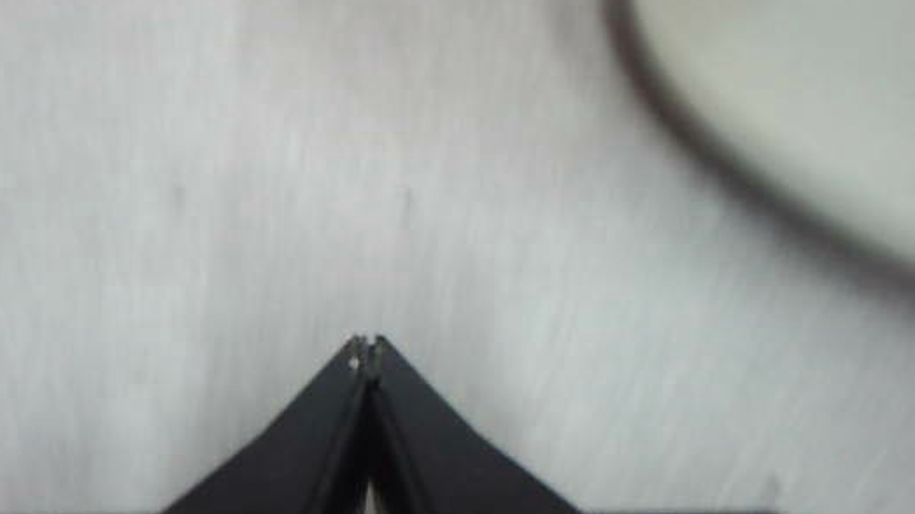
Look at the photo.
Operator: Looking at the wrist camera feed, what's the up/down separation between the pot @ (775, 11) and the gripper's pointing line? Answer in cm. Number only. Positive means down.
Robot: -4.6
Operator: Camera view: the pot @ (775, 11) left or right of the gripper?
Robot: right
Operator: Quick check: fingertips to the pot @ (775, 11), along the approach axis, how far? Answer in cm. Number only.
Robot: 9.6
